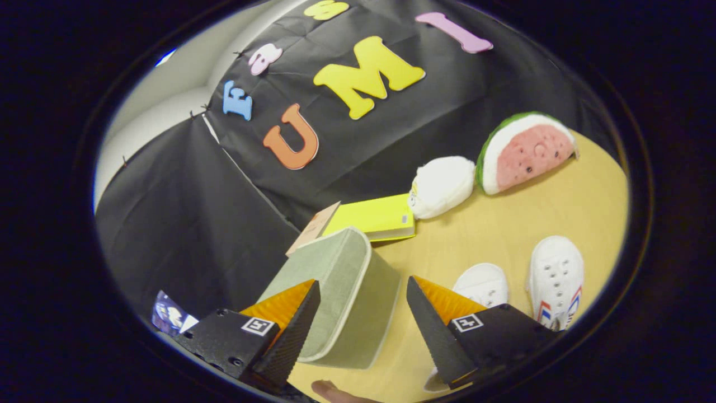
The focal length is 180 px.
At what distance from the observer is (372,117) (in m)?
0.534

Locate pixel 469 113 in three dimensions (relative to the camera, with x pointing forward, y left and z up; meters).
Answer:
(0.415, -0.333, 0.334)

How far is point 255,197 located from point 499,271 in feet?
3.517

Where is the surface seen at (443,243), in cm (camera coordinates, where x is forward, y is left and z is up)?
(33.2, -16.2, -8.7)

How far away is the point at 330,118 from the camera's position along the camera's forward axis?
57.6 centimetres

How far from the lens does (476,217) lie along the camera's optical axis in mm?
323

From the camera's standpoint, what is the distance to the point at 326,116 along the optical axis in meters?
0.575

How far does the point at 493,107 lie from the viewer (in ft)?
1.203

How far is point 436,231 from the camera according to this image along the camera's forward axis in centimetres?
37.8

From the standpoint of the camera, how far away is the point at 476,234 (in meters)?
0.288

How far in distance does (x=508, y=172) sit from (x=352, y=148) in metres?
0.517

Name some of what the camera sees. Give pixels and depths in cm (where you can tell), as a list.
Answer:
- watermelon-slice plush (526, 151)
- white plush toy (442, 186): 36.6 cm
- yellow book (377, 218): 47.2 cm
- tan wooden counter (503, 224): 25.4 cm

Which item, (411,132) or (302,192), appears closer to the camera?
(411,132)

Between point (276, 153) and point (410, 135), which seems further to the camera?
point (276, 153)

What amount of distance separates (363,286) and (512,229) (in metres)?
0.273

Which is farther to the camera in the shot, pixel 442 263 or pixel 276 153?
pixel 276 153

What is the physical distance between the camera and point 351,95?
49.9cm

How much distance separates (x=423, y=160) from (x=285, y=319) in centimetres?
61.5
